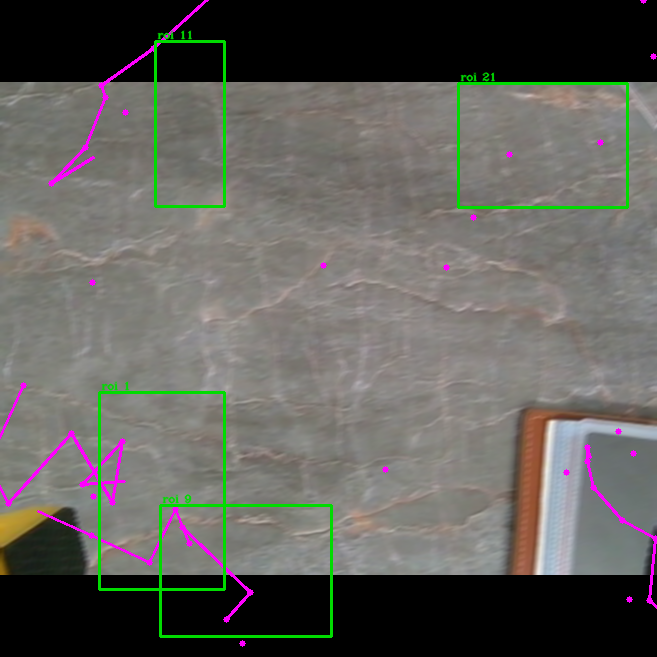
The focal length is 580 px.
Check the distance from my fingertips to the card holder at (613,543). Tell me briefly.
Measured at the fingertips, my distance to the card holder at (613,543) is 19.2 centimetres.
